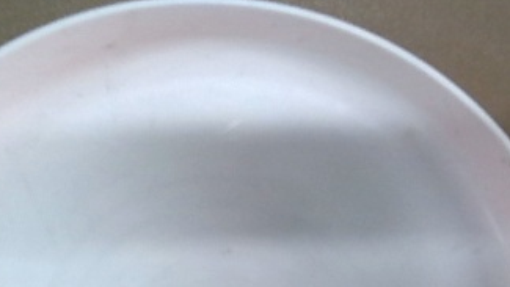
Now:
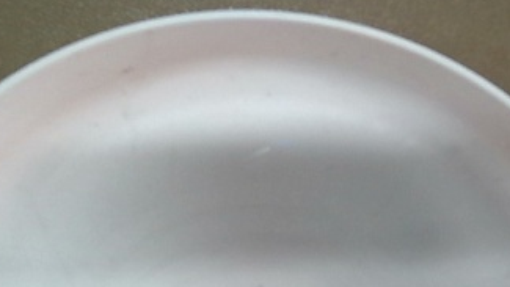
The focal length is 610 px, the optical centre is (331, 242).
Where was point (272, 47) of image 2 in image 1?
[268, 35]
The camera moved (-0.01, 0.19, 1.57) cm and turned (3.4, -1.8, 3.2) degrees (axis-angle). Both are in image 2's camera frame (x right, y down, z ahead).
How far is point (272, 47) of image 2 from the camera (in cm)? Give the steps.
Same point in image 1: (268, 35)
Lens distortion: small
Without the rotation = (268, 35) rotated by (-3.4, 1.8, -3.2) degrees = (278, 78)
Disparity in y = 78 − 47 = 31 px
Pixels from centre = 78 − 242 = -164 px
Depth = (focal length × move down − pixels from centre × move ahead) ÷ disparity = (610 × 0.19 − (-164) × 1.57) ÷ 31 = (115.9 − (-257.48)) ÷ 31 = 373.38 ÷ 31 = 12.0 cm
